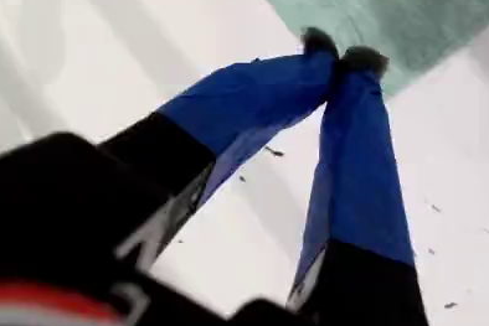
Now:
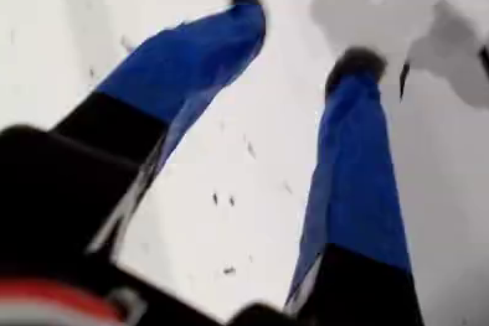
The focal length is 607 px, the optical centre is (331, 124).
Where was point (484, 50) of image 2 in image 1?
out of view
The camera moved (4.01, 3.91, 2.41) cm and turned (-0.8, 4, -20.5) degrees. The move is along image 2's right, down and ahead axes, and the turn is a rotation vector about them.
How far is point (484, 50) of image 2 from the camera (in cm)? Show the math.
In image 1: out of view, so can't triangulate
Estimated depth ≈ 15.9 cm
